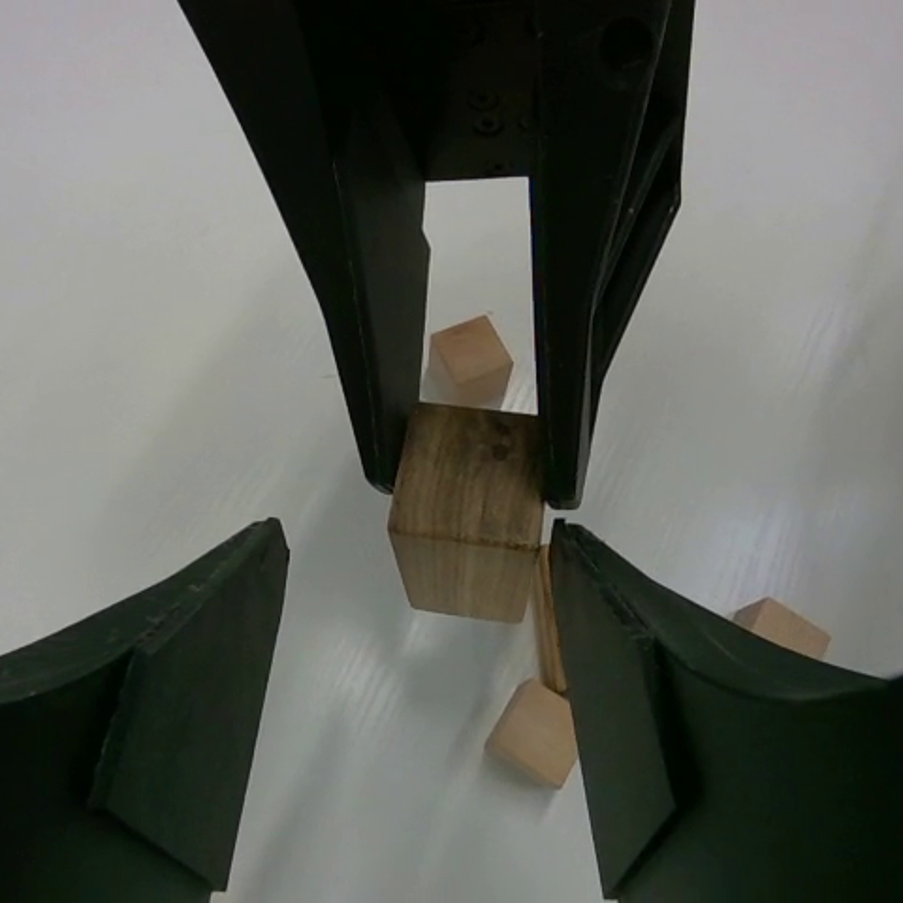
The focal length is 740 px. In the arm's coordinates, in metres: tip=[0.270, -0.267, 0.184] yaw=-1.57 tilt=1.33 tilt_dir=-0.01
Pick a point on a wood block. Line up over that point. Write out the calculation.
Wood block: at (467, 508)
Going straight down, the gripper lands at: (413, 544)
Error right in the image ≈ 0.010 m
Error up in the image ≈ 0.003 m
Image right, in the arm's axes = (cos(yaw), sin(yaw)) = (cos(-1.57), sin(-1.57)) = (0.001, -1.000)
Image up, in the arm's axes = (-sin(yaw), cos(yaw)) = (1.000, 0.001)
Move = error right × image right + error up × image up = 0.010 × (0.001, -1.000) + 0.003 × (1.000, 0.001) = (0.003, -0.010) m
New position = tip + move = (0.270, -0.267) + (0.003, -0.010) = (0.273, -0.277) m
Distance to move = √(0.003² + (-0.010)²) = 0.010 m
Lined up already (within 0.02 m)? 0.010 < 0.02, so yes
